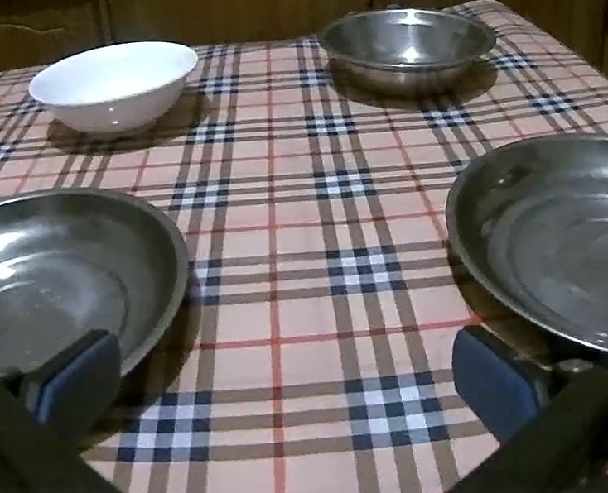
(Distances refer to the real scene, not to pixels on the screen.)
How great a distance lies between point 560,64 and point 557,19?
1.050 feet

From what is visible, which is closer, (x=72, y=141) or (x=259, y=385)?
(x=259, y=385)

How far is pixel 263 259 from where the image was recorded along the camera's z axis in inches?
14.22

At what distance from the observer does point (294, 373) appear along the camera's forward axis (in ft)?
0.946

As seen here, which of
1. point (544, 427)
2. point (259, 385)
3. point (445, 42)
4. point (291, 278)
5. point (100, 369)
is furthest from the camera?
point (445, 42)

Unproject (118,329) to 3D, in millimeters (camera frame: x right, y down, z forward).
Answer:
(-98, 45, 316)

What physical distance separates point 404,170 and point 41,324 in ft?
0.879

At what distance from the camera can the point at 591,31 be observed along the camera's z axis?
845 millimetres

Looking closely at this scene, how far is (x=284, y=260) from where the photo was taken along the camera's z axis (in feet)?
1.181

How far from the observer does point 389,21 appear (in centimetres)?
61.2

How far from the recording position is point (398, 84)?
532 mm

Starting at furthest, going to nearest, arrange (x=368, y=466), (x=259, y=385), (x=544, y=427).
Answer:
(x=259, y=385)
(x=368, y=466)
(x=544, y=427)

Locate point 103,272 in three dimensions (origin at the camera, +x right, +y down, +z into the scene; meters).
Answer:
(-0.120, 0.017, 0.356)

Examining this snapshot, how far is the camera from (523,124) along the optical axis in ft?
1.594

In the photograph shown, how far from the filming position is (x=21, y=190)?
45.2 centimetres

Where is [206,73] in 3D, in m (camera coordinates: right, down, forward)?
(-0.101, -0.179, 0.616)

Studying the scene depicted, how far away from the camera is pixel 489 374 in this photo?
0.387 ft

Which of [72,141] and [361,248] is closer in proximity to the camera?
[361,248]

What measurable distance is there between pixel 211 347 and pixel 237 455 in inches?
2.74

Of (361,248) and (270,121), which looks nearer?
(361,248)

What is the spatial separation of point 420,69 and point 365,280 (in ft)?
0.808

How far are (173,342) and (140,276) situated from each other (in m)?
0.054

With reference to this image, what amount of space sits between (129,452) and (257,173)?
24.8 centimetres
